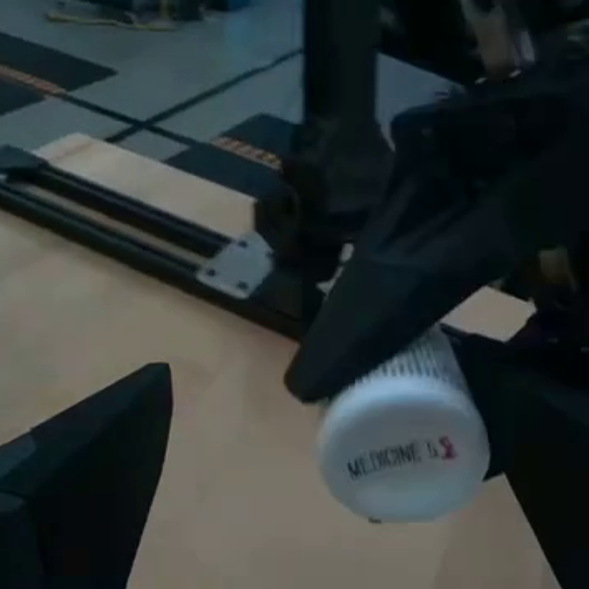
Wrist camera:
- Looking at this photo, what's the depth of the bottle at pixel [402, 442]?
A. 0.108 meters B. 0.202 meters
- A
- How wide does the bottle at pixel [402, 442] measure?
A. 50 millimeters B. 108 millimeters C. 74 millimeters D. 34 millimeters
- D
